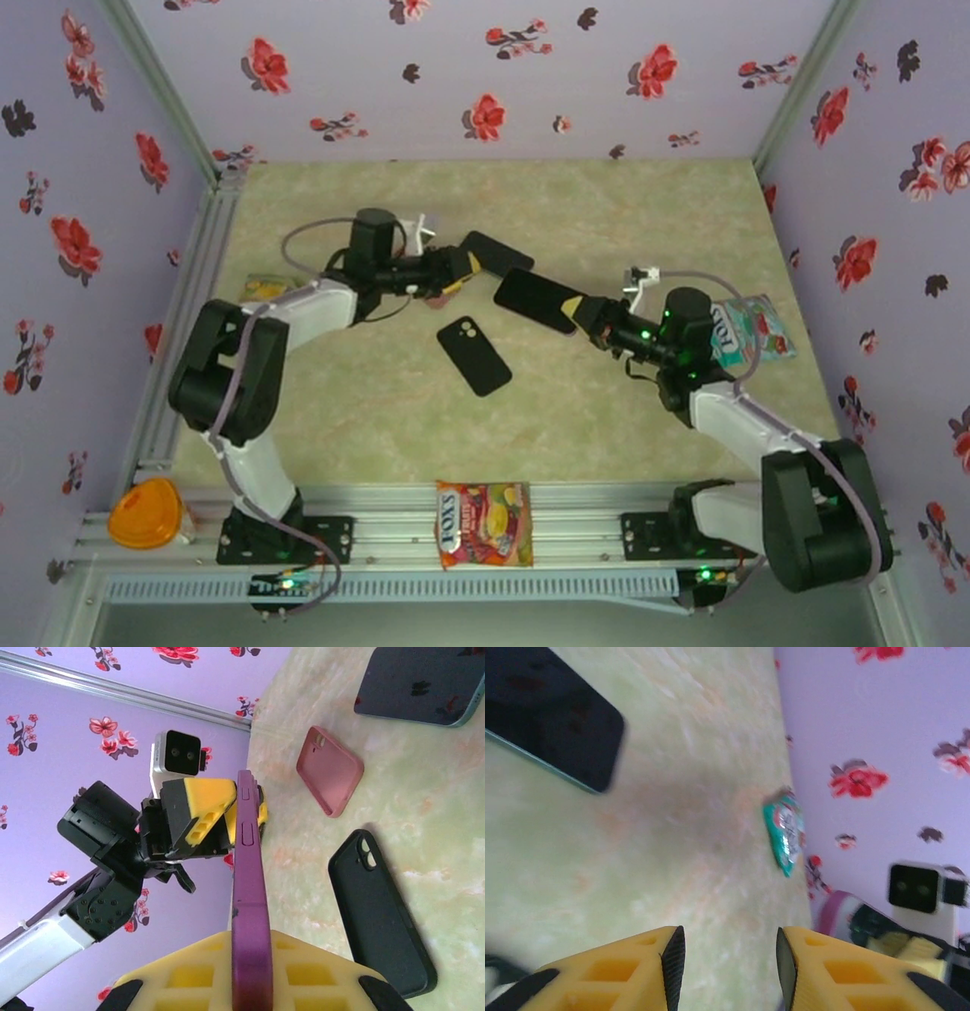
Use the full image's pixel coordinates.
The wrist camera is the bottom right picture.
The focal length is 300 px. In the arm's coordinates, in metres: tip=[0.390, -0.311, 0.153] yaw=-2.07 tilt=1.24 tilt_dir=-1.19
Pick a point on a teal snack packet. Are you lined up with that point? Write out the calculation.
Teal snack packet: at (784, 832)
Spot straight below the gripper: (507, 917)
Error right in the image ≈ 0.391 m
Error up in the image ≈ 0.148 m
Image right, in the arm's axes = (cos(yaw), sin(yaw)) = (cos(-2.07), sin(-2.07)) = (-0.479, -0.878)
Image up, in the arm's axes = (-sin(yaw), cos(yaw)) = (0.878, -0.479)
Move = error right · image right + error up · image up = 0.391 · (-0.479, -0.878) + 0.148 · (0.878, -0.479) = (-0.057, -0.414) m
Goal = tip + move = (0.390, -0.311) + (-0.057, -0.414) = (0.333, -0.725) m
Distance to move = √((-0.057)² + (-0.414)²) = 0.418 m
Lined up (within 0.02 m)? 0.418 ≥ 0.02, so no
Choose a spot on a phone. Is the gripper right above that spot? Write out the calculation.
Phone: at (546, 715)
Spot straight below the gripper: (507, 917)
Error right in the image ≈ -0.011 m, after correcting for the viewing angle (in raw pixels, the point is right of the landing spot)
Error up in the image ≈ 0.118 m
Image right, in the arm's axes = (cos(yaw), sin(yaw)) = (cos(-2.07), sin(-2.07)) = (-0.479, -0.878)
Image up, in the arm's axes = (-sin(yaw), cos(yaw)) = (0.878, -0.479)
Move = error right · image right + error up · image up = -0.011 · (-0.479, -0.878) + 0.118 · (0.878, -0.479) = (0.109, -0.047) m
Goal = tip + move = (0.390, -0.311) + (0.109, -0.047) = (0.499, -0.358) m
Distance to move = √(0.109² + (-0.047)²) = 0.119 m
Lined up (within 0.02 m)? 0.119 ≥ 0.02, so no
